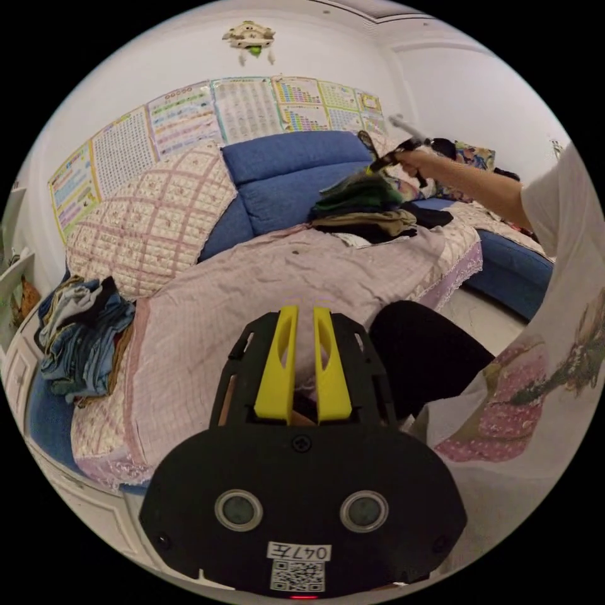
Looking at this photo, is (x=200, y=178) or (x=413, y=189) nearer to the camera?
(x=200, y=178)

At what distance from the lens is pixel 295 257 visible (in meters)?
1.869

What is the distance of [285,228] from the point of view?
2426mm

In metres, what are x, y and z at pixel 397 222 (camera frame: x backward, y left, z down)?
(-1.714, -1.051, -0.971)

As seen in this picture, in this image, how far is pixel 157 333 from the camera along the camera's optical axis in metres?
1.361

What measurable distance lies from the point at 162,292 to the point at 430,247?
10.701 ft

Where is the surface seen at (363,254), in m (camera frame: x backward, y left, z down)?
(-1.695, -0.595, -0.550)

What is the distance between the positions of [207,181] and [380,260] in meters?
2.360

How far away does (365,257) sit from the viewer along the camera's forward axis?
1.642m

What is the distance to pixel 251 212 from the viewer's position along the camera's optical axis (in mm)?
2254

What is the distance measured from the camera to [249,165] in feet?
6.492

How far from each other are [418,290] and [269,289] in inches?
50.85

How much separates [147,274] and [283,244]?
1.865 meters

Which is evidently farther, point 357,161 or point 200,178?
point 357,161

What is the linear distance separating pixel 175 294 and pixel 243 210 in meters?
1.474

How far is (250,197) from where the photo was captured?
7.060ft

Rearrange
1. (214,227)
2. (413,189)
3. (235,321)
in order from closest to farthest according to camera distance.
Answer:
(235,321) → (214,227) → (413,189)

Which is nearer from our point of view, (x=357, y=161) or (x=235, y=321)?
(x=235, y=321)

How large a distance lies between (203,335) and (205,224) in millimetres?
1544

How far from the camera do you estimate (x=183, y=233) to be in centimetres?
181.2

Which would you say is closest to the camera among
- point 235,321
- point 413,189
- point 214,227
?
point 235,321

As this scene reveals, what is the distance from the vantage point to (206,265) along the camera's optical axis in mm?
1996

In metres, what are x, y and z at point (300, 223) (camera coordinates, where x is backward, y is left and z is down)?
(-2.454, 0.057, -1.261)
